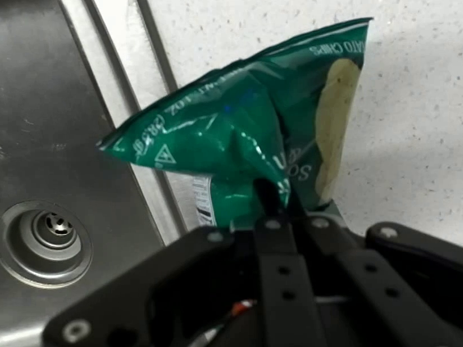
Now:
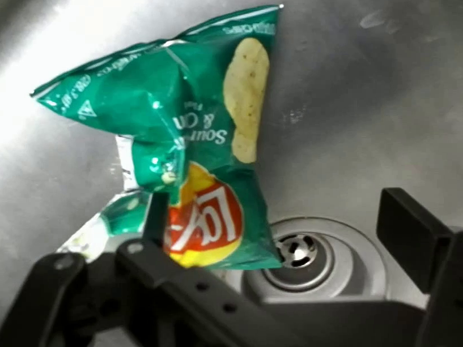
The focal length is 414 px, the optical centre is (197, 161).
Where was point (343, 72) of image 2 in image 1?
[90, 135]
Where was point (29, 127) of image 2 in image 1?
out of view
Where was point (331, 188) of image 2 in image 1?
[70, 193]
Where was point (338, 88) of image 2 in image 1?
[85, 142]
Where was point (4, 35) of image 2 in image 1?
out of view
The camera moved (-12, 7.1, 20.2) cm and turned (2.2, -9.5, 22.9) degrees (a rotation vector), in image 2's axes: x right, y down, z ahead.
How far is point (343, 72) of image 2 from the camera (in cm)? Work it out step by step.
Match in image 1: (90, 135)
Lens distortion: small
Corrected for the turn = (90, 135) rotated by (-2.2, 9.5, -22.9) degrees = (161, 180)
Disparity in x = 161 − 343 = -182 px
Pixels from centre = 161 − 197 = -36 px
Depth = (focal length × move right − pixels from centre × move ahead) / disparity = (414 × (-12) − (-36) × 20.2) / (-182) = (-4968 − (-727.2)) / (-182) = -4240.8 / (-182) = 23.3 cm
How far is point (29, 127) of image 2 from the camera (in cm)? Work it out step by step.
Match in image 1: out of view, so can't triangulate
Depth by eye ≈ 25.3 cm
